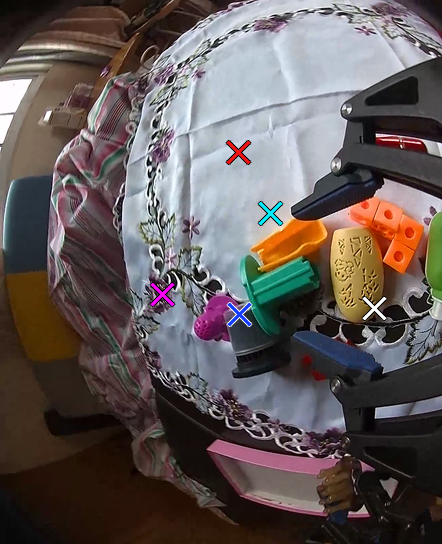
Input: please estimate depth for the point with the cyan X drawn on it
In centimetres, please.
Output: 20
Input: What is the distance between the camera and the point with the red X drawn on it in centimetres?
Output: 20
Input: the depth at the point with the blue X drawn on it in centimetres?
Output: 19
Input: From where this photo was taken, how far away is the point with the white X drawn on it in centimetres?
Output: 13
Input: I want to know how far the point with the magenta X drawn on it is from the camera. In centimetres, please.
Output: 31
